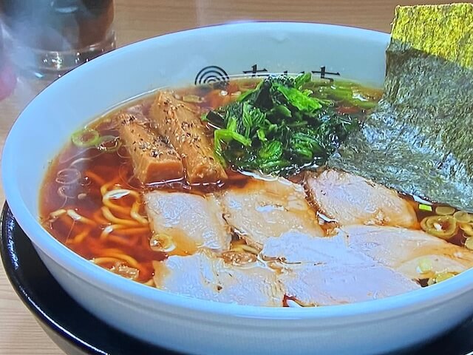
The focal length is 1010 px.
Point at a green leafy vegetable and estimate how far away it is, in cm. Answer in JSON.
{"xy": [278, 126], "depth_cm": 46.0}
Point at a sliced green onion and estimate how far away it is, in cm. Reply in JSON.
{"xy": [440, 226], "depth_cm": 41.1}
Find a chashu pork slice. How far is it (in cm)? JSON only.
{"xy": [330, 271], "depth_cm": 37.2}
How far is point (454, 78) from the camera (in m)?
0.447
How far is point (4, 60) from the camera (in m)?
0.560
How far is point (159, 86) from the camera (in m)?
0.495
